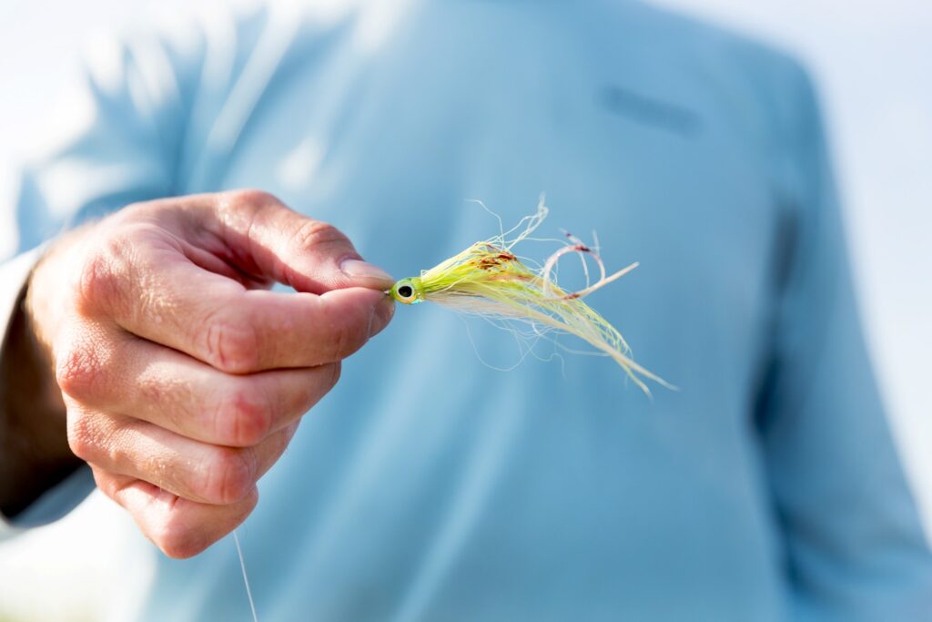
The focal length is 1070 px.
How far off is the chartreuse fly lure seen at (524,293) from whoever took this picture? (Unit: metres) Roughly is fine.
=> 0.32 metres
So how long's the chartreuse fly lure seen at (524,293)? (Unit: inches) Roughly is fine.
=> 3 inches
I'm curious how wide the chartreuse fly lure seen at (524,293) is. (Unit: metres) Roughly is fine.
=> 0.03 metres
